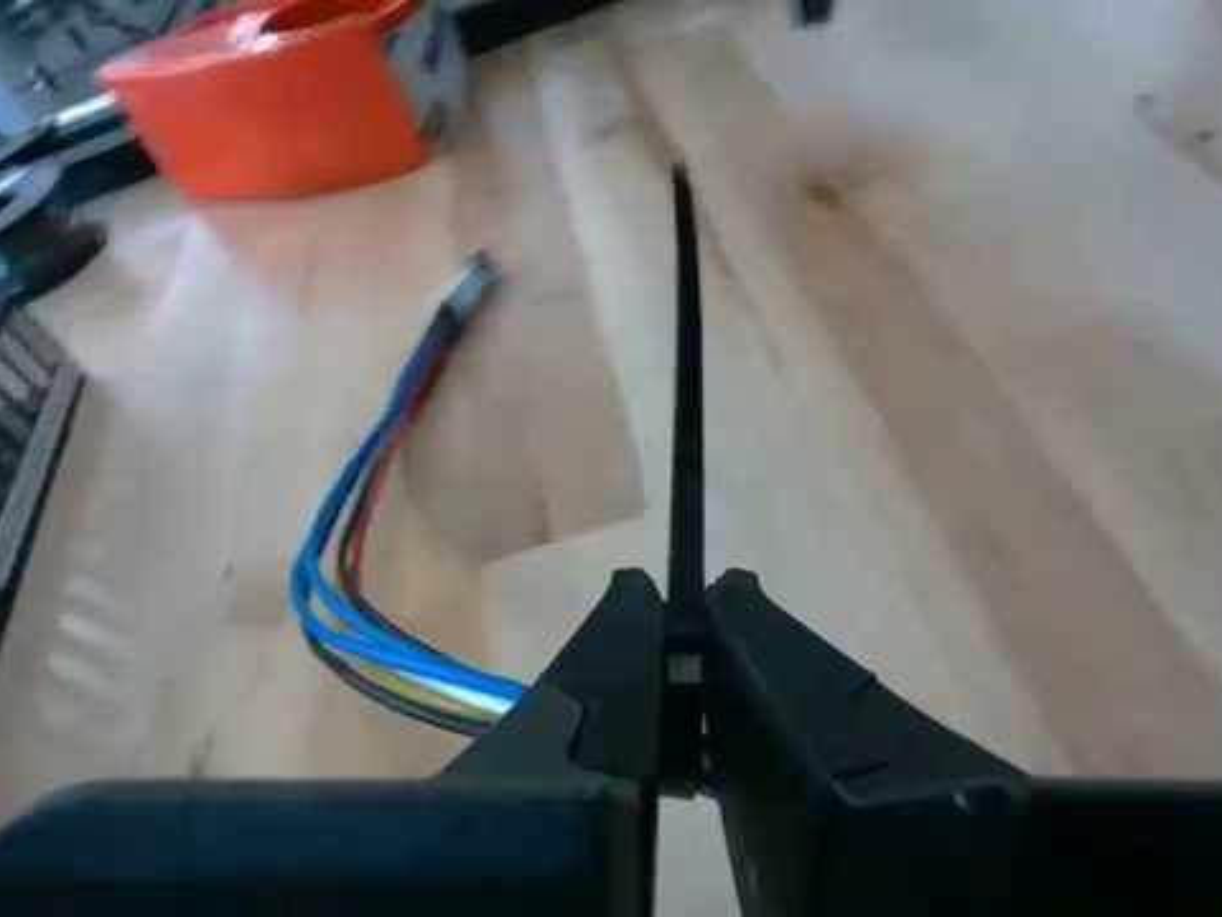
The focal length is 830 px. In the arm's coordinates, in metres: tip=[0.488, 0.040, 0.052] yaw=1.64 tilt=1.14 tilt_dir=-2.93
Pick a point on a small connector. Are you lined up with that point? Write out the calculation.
Small connector: at (469, 289)
Where the gripper would land if it went straight down: (762, 785)
Offset right in the picture: about -0.075 m
Offset up in the picture: about 0.174 m
Picture right, in the arm's axes = (cos(yaw), sin(yaw)) = (cos(1.64), sin(1.64)) = (-0.069, 0.998)
Picture up, in the arm's axes = (-sin(yaw), cos(yaw)) = (-0.998, -0.069)
Move = offset right * picture right + offset up * picture up = -0.075 * (-0.069, 0.998) + 0.174 * (-0.998, -0.069) = (-0.168, -0.087) m
Target = tip + move = (0.488, 0.040) + (-0.168, -0.087) = (0.320, -0.047) m
Distance to move = sqrt((-0.168)^2 + (-0.087)^2) = 0.189 m
Lined up (within 0.02 m)? 0.189 >= 0.02, so no
